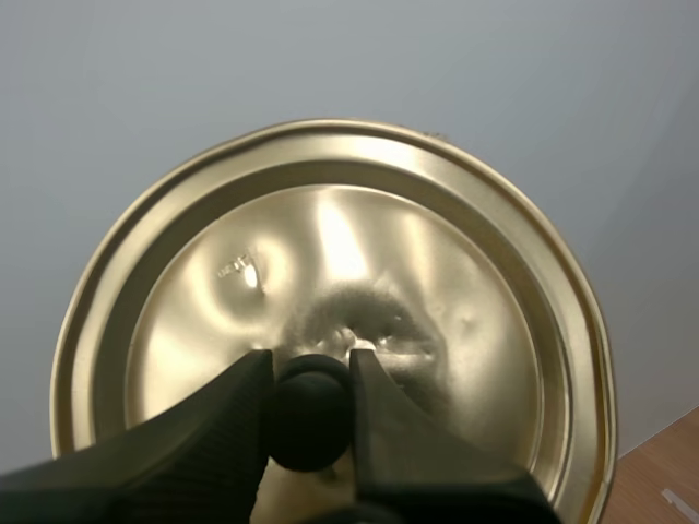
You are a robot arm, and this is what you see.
Pixel (27,307) appears at a camera distance of 297 millimeters.
In this photo, of pixel (617,70) and pixel (217,92), the one closer to the camera is pixel (217,92).
Between pixel (106,97) and pixel (658,346), the distance is 629 millimeters.
As the crow flies, pixel (224,96) to pixel (617,70) is 336 millimeters.
The z-distance from the camera to pixel (658,346) is 523 millimeters.
